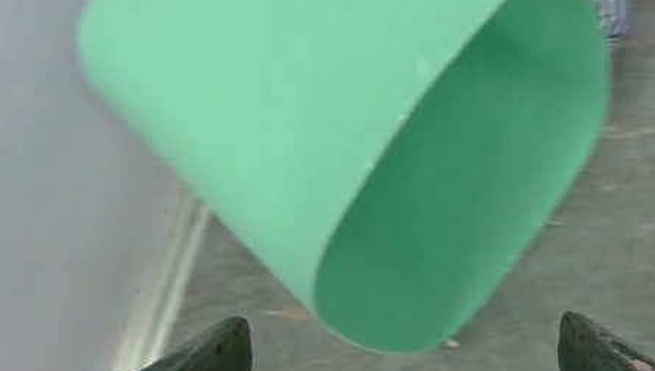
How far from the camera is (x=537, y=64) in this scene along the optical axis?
41.0 cm

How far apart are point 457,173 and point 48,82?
1.010 feet

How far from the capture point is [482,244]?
1.435 ft

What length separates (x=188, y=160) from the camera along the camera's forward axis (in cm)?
34.8

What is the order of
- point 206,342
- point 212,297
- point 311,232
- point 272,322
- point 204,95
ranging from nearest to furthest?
point 206,342 < point 311,232 < point 204,95 < point 272,322 < point 212,297

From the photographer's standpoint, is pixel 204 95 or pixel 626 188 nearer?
pixel 204 95

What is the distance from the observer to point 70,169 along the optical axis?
1.730 feet

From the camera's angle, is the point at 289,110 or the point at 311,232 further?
the point at 289,110

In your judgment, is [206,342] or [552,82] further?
[552,82]

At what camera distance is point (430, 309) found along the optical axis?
424mm

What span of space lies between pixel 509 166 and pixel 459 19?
20.5 centimetres

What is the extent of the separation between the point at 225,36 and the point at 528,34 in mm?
186

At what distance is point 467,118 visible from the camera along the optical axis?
0.47m

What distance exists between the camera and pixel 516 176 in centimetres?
44.1

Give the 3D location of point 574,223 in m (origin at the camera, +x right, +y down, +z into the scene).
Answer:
(0.168, 0.026, 0.418)

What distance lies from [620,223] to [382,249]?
167 mm

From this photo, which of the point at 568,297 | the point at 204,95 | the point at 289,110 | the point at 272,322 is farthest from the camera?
the point at 272,322

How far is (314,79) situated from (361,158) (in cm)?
4.9

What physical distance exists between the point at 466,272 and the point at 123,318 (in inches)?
11.73

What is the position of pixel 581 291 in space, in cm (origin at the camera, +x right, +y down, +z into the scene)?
(16.7, 6.9, 39.8)

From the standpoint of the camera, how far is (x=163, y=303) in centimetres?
54.0

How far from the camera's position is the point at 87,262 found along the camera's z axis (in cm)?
54.8

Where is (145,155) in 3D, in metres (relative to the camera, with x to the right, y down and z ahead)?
(-0.155, -0.024, 0.585)
